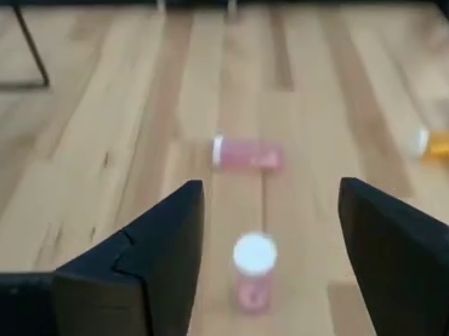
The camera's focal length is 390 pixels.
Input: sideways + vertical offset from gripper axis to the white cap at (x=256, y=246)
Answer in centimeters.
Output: The sideways and vertical offset from the gripper's axis to the white cap at (x=256, y=246) is 0.3 centimeters to the right and 9.3 centimeters down.
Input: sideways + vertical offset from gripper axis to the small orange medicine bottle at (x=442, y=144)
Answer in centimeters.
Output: The alignment correction needed for the small orange medicine bottle at (x=442, y=144) in gripper coordinates is 18.3 centimeters to the right and 8.4 centimeters down.
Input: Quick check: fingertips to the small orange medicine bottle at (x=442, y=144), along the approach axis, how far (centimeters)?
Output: Estimated 24.3 centimeters.
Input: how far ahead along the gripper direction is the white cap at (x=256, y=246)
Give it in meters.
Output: 0.102 meters.
